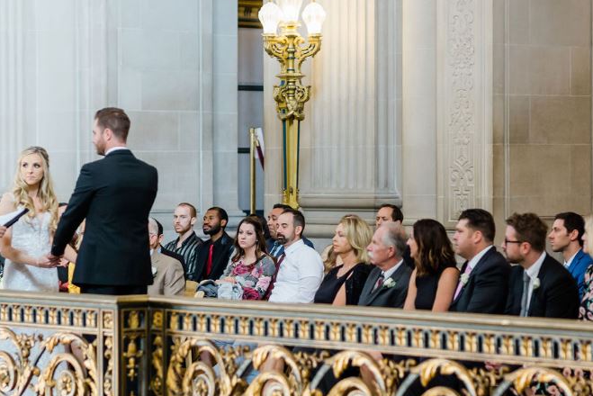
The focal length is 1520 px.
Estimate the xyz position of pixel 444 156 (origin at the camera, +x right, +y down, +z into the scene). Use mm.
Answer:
(1374, -387, 14043)

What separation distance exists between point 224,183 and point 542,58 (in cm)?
591

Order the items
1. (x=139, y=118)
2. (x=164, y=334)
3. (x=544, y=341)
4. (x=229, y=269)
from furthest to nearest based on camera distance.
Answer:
(x=139, y=118) → (x=229, y=269) → (x=164, y=334) → (x=544, y=341)

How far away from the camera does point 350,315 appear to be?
21.7ft

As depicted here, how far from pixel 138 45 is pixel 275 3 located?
3376mm

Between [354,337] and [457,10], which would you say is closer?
[354,337]

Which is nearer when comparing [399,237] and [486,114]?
[399,237]

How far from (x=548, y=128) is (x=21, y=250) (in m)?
6.58

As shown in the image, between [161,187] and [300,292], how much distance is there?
308 inches

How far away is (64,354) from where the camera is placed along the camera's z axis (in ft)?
24.4

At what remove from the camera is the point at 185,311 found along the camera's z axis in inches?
286

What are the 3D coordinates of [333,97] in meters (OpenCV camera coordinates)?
(0.36, -0.99, 14.93)

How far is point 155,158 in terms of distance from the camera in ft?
59.1

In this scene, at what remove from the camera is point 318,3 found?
14.9 m

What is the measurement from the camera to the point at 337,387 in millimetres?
6605

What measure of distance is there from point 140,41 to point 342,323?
38.3 ft

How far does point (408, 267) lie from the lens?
8.67 metres

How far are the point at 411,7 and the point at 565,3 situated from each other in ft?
4.71

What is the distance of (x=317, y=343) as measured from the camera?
6745mm

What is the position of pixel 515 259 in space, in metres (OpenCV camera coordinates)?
(1.21, 0.34, 8.41)

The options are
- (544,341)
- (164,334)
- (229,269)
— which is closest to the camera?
(544,341)

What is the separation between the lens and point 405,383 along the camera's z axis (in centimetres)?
642
